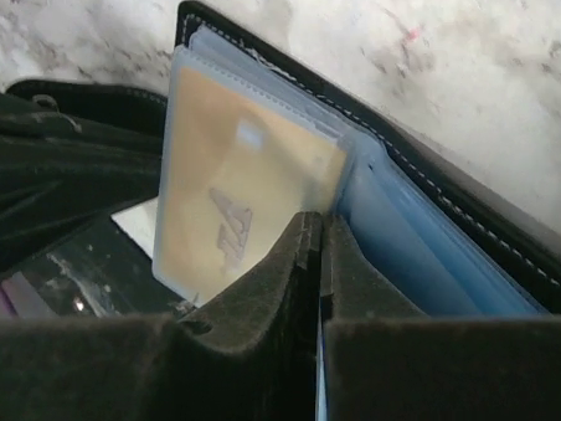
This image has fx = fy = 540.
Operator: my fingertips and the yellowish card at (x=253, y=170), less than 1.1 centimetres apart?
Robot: nope
